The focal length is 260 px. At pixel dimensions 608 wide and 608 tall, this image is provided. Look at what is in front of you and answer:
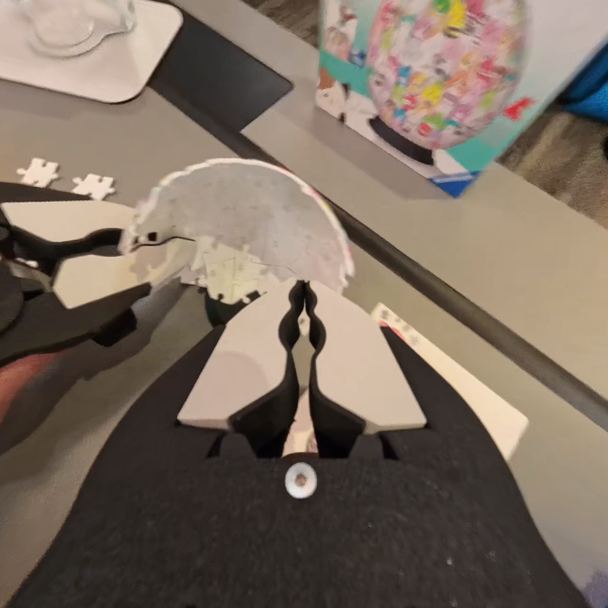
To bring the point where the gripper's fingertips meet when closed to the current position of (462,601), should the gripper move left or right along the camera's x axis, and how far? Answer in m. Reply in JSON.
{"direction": "right", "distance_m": 0.024}

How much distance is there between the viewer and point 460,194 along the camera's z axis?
10.37 inches

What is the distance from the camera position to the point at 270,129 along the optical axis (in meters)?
0.280

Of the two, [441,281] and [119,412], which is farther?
[441,281]

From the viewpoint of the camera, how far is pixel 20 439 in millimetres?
192

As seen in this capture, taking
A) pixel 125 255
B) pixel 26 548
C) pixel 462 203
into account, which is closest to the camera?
pixel 125 255

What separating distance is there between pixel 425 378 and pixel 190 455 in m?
0.065

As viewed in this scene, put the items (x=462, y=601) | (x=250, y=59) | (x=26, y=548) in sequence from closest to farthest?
(x=462, y=601)
(x=26, y=548)
(x=250, y=59)

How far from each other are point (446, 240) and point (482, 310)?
0.239ft

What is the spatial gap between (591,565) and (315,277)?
28.1cm

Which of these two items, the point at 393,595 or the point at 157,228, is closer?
the point at 393,595

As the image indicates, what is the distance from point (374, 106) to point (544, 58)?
12.8 centimetres

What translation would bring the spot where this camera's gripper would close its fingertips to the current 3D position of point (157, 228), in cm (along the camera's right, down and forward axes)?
(-9.5, -3.9, 2.4)

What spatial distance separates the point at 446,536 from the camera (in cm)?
4.3

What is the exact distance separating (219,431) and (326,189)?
25.2cm

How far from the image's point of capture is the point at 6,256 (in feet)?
0.417

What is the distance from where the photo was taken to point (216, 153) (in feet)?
0.883

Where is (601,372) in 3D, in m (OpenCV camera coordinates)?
(0.253, 0.058, 0.217)

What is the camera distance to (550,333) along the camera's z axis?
225 mm

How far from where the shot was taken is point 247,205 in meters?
0.182

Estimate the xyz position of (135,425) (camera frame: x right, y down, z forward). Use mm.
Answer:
(-41, 29, 62)

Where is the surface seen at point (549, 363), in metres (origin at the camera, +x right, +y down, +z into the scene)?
(0.210, 0.051, 0.218)

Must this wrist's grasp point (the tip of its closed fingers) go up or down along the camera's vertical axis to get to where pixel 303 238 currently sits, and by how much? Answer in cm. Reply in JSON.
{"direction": "up", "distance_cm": 3.8}

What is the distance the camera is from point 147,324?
21.9 centimetres

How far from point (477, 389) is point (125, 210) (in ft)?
0.962

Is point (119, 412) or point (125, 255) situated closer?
point (125, 255)

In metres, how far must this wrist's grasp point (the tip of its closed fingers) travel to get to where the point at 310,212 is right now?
0.046
